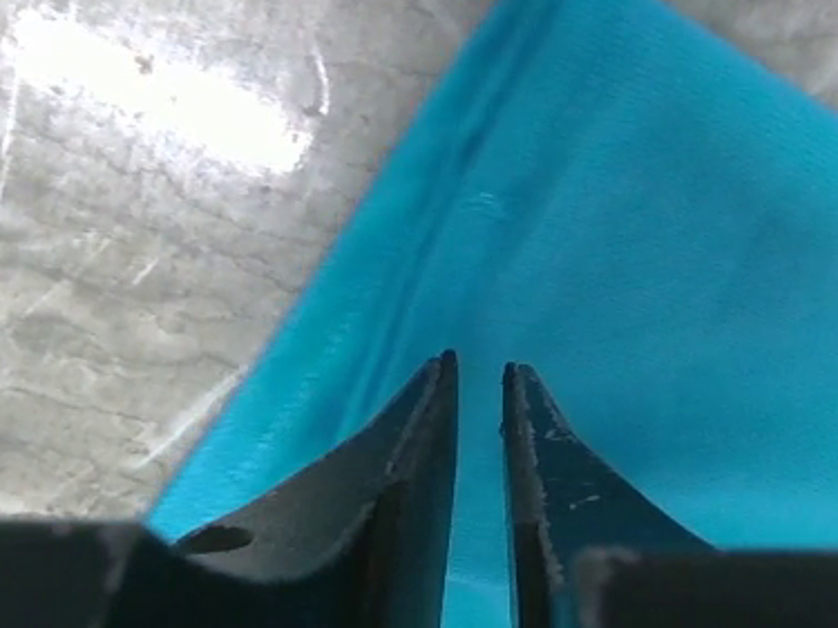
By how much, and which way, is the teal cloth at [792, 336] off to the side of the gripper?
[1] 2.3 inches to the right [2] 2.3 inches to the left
1
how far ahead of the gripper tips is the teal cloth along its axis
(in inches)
0.6 inches
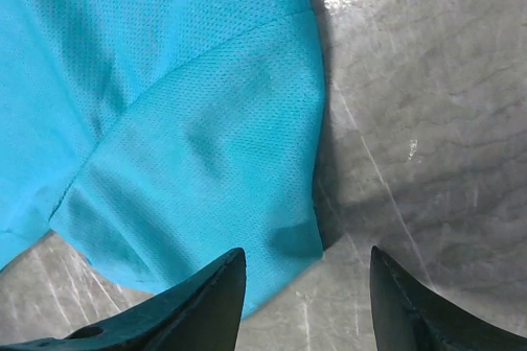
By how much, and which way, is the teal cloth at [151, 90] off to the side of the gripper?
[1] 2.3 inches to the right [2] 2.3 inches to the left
2
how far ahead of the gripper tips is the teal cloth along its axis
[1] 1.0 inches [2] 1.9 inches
2
